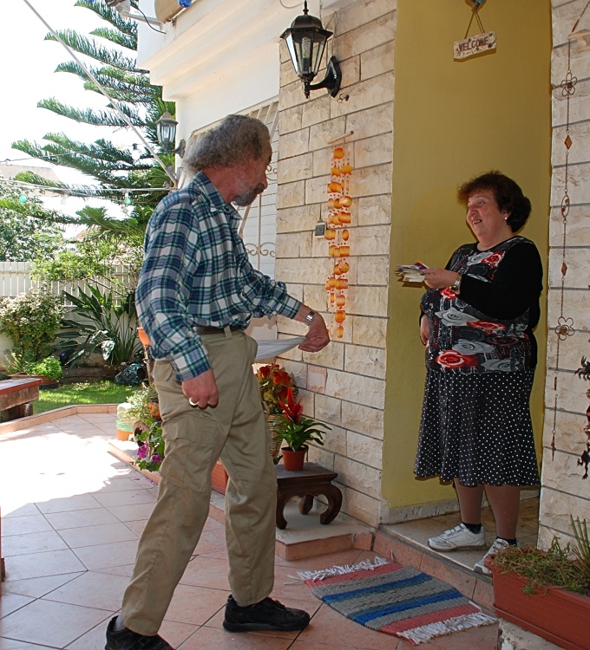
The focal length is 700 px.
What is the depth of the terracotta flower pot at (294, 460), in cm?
364.3
